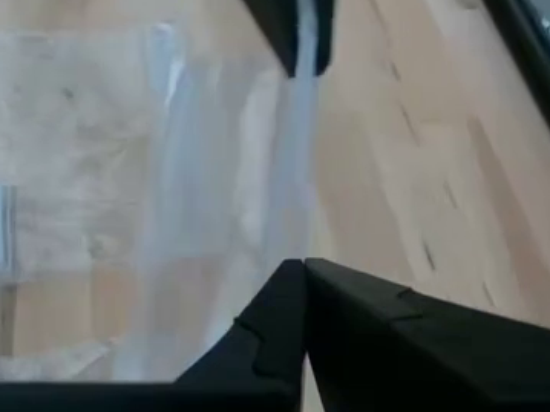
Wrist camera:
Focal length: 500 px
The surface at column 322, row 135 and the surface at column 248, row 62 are 7.0 cm apart.
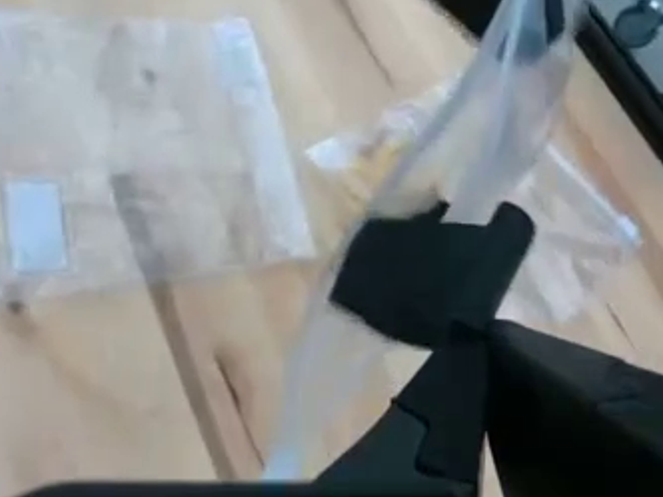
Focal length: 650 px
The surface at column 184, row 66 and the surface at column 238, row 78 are 2.9 cm apart.
